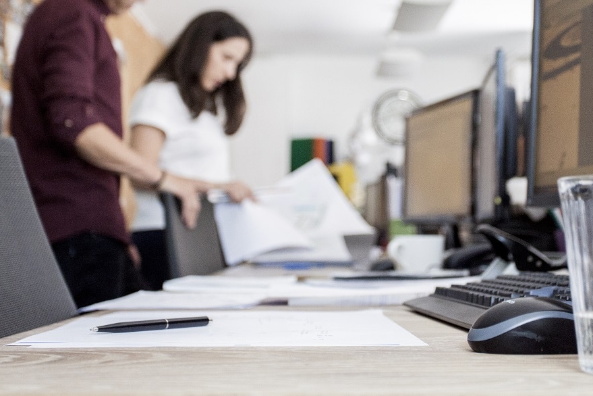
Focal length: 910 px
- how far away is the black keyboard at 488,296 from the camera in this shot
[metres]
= 0.7
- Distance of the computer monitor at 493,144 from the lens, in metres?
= 1.6
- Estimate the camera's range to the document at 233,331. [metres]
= 0.7
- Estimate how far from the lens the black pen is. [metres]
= 0.7
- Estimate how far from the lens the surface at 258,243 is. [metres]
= 1.8
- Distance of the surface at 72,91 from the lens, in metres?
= 1.5
